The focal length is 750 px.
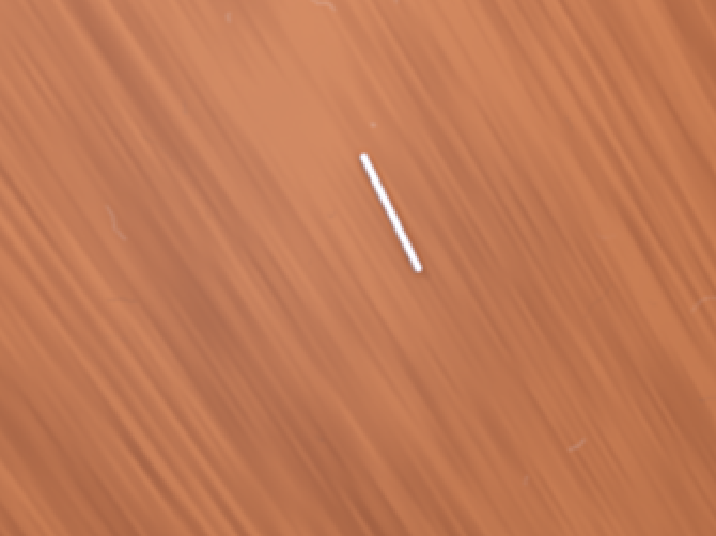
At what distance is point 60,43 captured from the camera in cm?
23.6

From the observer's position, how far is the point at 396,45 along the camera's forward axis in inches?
9.97

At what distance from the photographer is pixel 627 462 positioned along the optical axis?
0.886ft

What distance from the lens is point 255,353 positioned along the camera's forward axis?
24.8 cm

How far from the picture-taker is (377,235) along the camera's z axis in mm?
254

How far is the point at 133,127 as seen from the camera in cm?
24.0

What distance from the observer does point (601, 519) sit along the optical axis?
26.9 cm

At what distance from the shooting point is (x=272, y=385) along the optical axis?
0.817 feet
